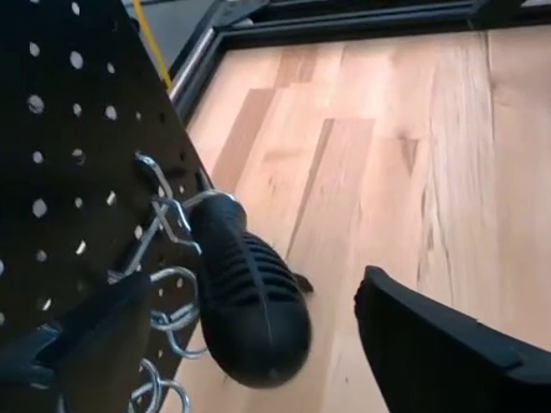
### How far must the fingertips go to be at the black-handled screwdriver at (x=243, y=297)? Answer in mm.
about 12 millimeters

